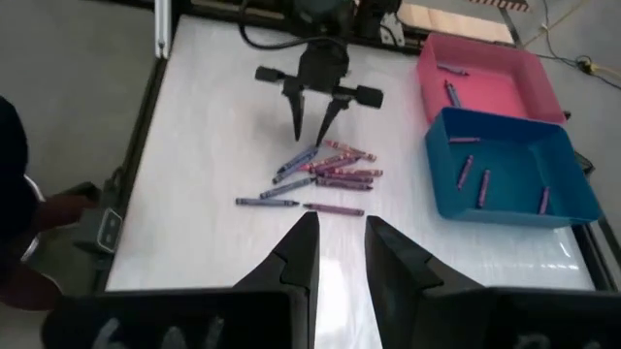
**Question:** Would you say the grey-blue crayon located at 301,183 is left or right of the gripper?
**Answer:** Left!

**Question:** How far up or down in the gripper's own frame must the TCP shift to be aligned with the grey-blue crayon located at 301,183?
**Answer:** Down by 12.3 cm

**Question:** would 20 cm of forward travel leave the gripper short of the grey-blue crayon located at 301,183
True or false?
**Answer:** true

